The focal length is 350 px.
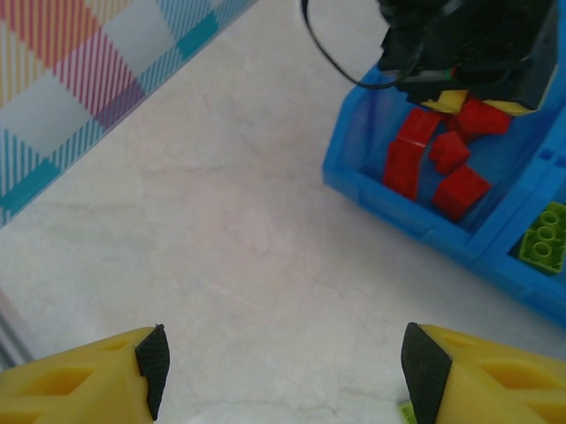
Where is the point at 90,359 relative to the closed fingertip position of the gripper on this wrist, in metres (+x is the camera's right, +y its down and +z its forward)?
(-0.040, -0.005, -0.021)

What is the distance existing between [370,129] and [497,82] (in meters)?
0.14

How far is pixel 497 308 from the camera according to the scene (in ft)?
0.99

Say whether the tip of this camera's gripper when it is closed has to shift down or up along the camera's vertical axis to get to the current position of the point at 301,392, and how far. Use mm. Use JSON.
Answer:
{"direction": "down", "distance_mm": 120}

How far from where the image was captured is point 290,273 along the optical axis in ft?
1.13

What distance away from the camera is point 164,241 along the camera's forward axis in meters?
0.38

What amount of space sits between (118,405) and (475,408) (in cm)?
6.6

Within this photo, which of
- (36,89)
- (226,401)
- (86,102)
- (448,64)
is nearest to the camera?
(448,64)

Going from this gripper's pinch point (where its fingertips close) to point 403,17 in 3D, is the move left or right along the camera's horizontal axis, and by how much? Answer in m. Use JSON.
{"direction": "right", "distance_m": 0.069}

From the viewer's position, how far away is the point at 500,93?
0.707 ft

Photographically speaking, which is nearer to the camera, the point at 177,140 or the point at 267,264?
the point at 267,264

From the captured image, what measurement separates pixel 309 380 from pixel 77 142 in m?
0.46

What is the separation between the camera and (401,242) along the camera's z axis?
13.44 inches

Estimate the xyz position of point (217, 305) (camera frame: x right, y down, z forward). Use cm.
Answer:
(-6.0, 9.1, 34.3)

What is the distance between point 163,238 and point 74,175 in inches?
6.53

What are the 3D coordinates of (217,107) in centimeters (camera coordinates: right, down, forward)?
(-8.1, -13.9, 45.6)

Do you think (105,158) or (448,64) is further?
(105,158)

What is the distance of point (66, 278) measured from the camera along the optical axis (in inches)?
15.04

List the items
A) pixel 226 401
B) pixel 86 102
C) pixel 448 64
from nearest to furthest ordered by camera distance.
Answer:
1. pixel 448 64
2. pixel 226 401
3. pixel 86 102

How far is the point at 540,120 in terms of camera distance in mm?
356

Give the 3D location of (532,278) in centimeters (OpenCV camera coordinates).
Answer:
(19.0, 4.9, 25.8)

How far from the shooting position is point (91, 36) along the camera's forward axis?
0.44 m

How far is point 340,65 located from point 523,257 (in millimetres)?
308

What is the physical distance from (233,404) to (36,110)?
0.42 meters

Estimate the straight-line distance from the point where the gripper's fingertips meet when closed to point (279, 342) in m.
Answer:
0.24

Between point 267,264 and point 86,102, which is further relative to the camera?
point 86,102

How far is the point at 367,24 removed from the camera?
479 millimetres
